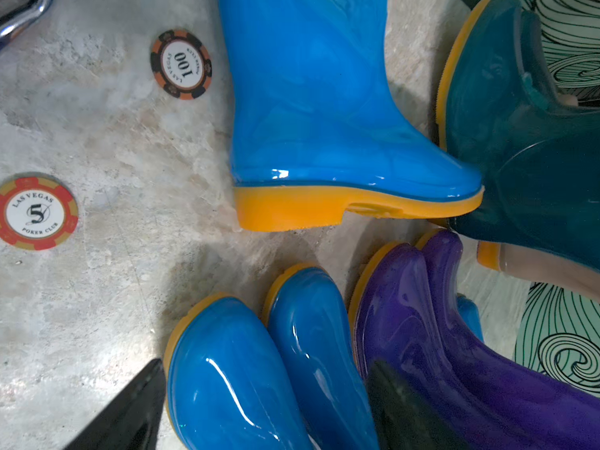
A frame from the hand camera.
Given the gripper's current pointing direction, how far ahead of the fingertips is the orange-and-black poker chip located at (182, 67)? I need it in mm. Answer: Roughly 142mm.
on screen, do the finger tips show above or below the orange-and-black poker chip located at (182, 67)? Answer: Below.
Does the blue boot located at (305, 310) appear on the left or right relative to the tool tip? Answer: Right.
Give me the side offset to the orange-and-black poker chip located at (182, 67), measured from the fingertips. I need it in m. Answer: 0.057m left.
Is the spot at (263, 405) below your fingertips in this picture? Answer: Yes.
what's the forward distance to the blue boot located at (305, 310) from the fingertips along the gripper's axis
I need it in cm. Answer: Roughly 9.8cm.
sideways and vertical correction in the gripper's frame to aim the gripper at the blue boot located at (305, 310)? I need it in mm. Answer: 31mm right, then 73mm down.
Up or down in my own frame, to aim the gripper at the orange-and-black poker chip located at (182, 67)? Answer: Up.
